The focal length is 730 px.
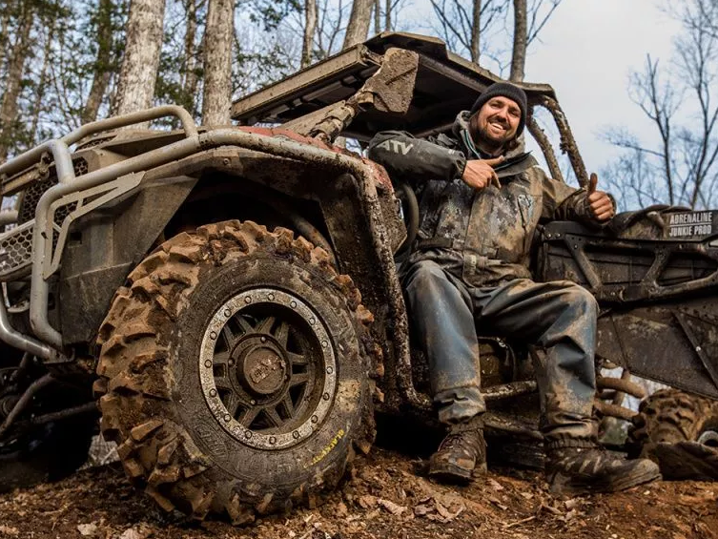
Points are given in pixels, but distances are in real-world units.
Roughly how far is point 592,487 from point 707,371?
1.44 m

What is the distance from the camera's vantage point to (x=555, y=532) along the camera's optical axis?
109 inches

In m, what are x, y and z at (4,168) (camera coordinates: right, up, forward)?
(-1.57, 0.45, 3.23)

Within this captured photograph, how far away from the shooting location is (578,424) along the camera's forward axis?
10.9 ft

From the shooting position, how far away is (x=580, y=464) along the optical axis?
322 cm

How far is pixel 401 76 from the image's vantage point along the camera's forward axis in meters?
4.00

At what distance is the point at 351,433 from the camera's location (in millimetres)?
2741

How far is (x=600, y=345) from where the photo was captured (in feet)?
14.5

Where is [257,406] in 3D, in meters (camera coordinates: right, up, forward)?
(-0.36, -0.49, 2.62)

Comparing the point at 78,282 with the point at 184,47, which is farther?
the point at 184,47

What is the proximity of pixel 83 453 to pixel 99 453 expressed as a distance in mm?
3543

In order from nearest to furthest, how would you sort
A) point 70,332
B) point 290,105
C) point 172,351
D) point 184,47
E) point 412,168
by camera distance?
1. point 172,351
2. point 70,332
3. point 412,168
4. point 290,105
5. point 184,47

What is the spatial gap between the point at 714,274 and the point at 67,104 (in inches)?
515

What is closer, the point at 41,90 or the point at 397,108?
the point at 397,108

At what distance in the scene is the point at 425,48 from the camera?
4095 mm

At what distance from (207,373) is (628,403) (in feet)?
96.7

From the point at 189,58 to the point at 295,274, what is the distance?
1263cm

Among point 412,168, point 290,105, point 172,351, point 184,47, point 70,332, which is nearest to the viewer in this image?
point 172,351

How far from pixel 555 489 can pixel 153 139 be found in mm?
2333

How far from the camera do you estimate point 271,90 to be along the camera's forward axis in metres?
4.30

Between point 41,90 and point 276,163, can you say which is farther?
point 41,90

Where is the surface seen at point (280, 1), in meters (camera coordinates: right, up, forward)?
(-1.64, 5.62, 15.36)

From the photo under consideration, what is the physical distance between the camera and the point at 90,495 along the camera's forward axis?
3137 mm
